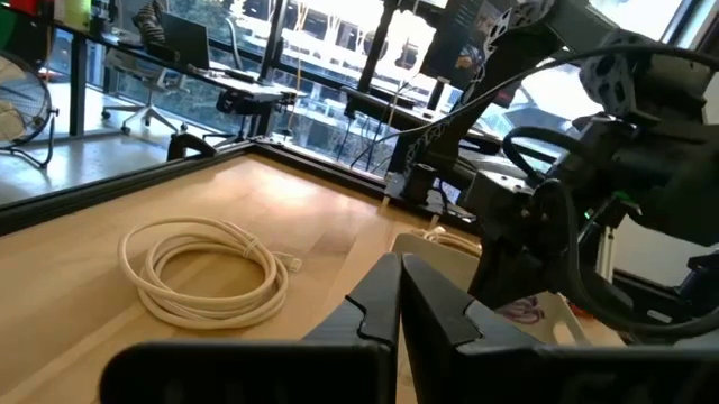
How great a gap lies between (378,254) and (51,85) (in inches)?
135.81

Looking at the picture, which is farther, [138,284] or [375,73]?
[375,73]

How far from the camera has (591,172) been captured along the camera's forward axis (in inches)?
11.70

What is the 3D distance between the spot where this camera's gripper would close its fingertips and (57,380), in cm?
26.0

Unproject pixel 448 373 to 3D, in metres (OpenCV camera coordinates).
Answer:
(0.014, 0.028, 0.061)

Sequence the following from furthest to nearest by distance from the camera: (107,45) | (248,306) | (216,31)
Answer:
(216,31) → (107,45) → (248,306)

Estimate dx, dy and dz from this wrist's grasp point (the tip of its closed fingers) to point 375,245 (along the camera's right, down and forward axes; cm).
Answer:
(1.0, 4.3, 46.7)

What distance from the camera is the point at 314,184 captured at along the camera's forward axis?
0.748 m

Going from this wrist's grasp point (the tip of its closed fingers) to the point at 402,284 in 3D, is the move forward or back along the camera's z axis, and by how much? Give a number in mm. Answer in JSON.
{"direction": "back", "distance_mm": 23}

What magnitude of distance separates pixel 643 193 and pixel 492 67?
0.332 metres

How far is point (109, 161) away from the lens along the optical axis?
251.1 centimetres

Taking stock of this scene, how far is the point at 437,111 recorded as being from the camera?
139.5 centimetres

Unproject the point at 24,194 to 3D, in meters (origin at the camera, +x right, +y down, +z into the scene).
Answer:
(-1.737, -0.057, 1.845)

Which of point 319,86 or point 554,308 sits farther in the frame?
point 319,86

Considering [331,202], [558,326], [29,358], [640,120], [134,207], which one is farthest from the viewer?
[331,202]

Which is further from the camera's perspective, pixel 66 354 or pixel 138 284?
pixel 138 284

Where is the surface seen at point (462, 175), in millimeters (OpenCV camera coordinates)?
(268, -81, 981)

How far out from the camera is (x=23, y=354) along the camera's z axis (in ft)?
0.794

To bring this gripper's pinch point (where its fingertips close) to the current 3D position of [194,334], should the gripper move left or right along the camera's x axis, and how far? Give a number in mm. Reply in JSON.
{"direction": "left", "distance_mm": 151}

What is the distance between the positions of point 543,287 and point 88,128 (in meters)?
3.554

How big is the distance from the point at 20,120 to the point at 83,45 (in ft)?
2.419

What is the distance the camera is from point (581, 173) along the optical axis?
11.82 inches

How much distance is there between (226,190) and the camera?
582mm

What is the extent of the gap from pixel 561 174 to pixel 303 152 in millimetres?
656

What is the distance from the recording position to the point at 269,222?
52.9cm

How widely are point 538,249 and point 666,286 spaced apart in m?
0.710

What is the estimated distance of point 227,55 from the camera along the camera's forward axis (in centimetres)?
332.8
